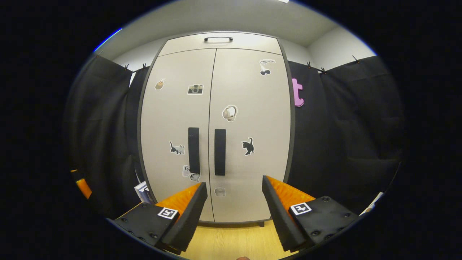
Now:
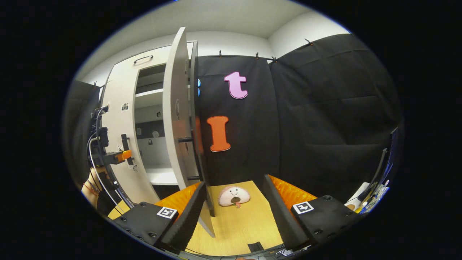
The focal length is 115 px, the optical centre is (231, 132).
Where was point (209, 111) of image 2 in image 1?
hidden
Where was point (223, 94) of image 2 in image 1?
hidden
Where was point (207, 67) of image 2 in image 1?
hidden
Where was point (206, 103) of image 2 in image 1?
hidden
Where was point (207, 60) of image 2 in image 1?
hidden
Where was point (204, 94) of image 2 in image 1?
hidden
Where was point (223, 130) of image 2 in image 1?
hidden
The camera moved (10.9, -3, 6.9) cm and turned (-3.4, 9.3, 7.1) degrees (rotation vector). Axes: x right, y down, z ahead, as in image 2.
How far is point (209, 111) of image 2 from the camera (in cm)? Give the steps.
Match in image 1: hidden, so can't triangulate
Depth ≈ 49.2 cm
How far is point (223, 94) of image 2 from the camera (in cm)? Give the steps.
Match in image 1: hidden, so can't triangulate
Depth ≈ 51.0 cm
